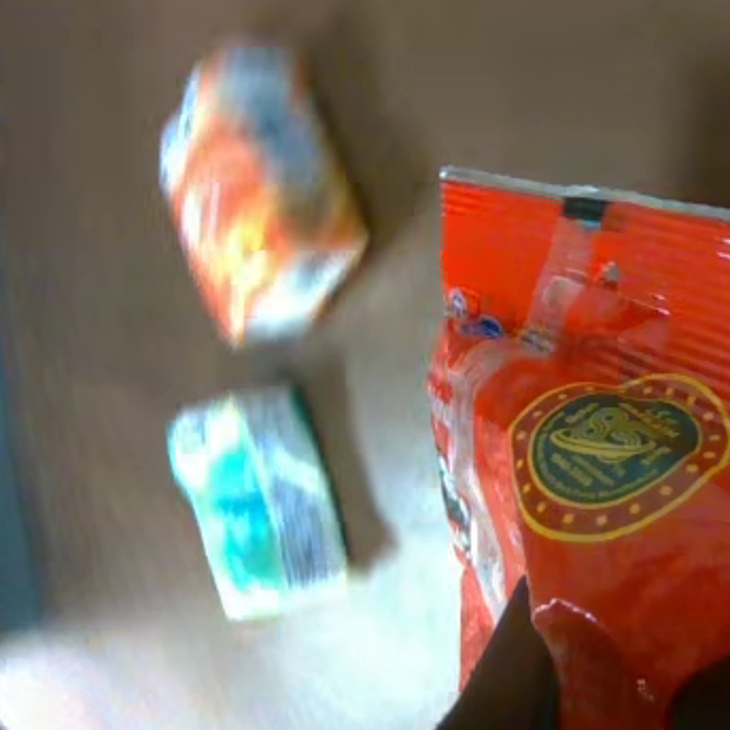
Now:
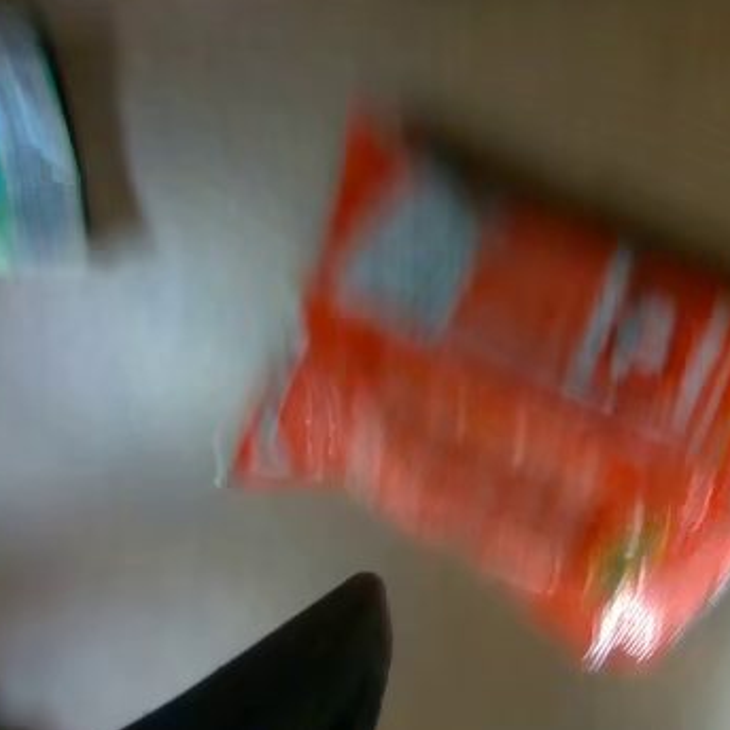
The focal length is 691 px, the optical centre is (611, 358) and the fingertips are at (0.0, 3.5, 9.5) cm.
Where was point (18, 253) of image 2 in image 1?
[285, 585]
